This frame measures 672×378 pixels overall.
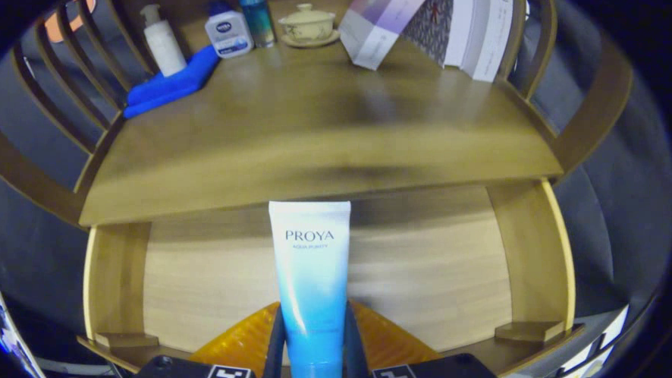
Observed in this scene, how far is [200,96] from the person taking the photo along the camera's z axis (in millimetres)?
262

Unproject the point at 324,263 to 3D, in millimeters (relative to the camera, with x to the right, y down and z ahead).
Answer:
(-5, 41, 114)

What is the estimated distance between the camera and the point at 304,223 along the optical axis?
11.4 centimetres

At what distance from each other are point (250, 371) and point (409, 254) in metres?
0.21

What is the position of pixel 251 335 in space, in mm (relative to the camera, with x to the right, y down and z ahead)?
(-38, 77, 88)

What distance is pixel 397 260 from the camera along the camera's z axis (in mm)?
238

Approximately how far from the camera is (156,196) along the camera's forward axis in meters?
0.18

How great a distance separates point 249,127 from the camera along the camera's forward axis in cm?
21.4

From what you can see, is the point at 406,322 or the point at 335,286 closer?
the point at 335,286

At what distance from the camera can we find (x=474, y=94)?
231mm

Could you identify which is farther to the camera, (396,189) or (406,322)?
(406,322)

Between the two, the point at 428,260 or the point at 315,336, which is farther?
the point at 428,260

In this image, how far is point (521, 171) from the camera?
0.565ft

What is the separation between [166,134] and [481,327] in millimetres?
432

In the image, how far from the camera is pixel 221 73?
296mm

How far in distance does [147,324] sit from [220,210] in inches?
9.36

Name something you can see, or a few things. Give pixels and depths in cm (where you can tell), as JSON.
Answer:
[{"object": "blue cloth", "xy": [171, 83], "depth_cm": 25.5}, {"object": "can", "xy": [258, 17]}, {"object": "pump bottle", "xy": [162, 42]}, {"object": "countertop", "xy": [312, 137], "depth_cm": 19.9}, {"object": "open drawer", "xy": [432, 257], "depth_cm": 23.7}, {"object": "small bottle", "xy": [229, 31]}]

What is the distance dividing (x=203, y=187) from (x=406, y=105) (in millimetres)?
202
